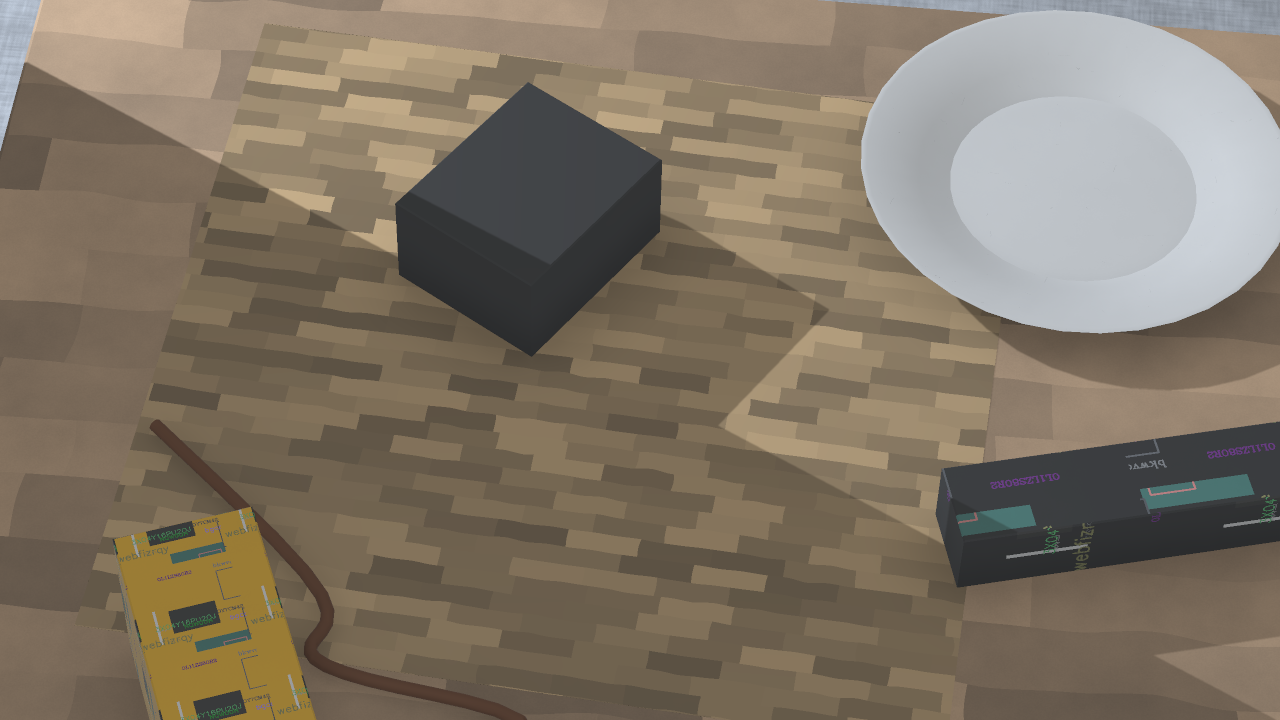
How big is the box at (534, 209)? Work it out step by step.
True span ~ 12.6 cm
Edge pixels: (442, 301), (614, 132)
Apparent span = sqrt((614 - 442)**2 + (301 - 132)**2) = 241 px
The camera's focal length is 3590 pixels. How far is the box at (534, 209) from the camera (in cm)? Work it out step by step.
Depth = focal length * true span / apparent span = 3590 * 12.6 / 241 = 187.7 cm
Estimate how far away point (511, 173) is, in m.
1.868
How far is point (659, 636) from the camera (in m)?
1.758
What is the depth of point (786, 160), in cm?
195.5
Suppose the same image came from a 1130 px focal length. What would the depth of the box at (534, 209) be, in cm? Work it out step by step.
Depth = focal length * true span / apparent span = 1130 * 12.6 / 241 = 59.1 cm
